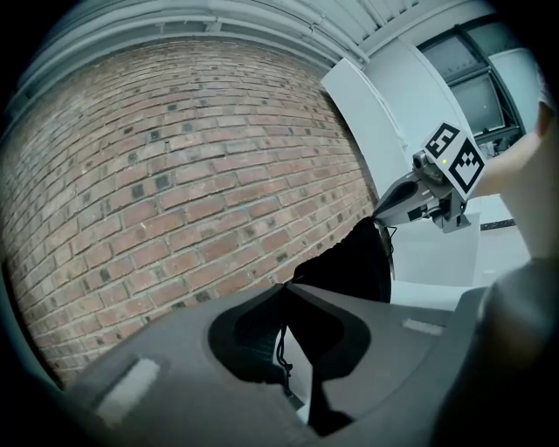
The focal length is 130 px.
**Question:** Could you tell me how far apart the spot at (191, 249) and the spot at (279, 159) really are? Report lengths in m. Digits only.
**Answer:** 0.432

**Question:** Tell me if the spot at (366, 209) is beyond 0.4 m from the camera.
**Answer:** yes

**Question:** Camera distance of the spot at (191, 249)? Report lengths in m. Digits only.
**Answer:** 0.315

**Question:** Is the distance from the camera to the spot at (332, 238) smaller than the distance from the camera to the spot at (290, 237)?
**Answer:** no

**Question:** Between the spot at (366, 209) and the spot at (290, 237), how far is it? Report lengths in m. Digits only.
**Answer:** 0.607

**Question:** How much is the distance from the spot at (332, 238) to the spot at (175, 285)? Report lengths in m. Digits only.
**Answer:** 0.600

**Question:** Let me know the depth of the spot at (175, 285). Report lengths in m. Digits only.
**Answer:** 0.281

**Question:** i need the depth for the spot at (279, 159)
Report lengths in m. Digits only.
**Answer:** 0.484

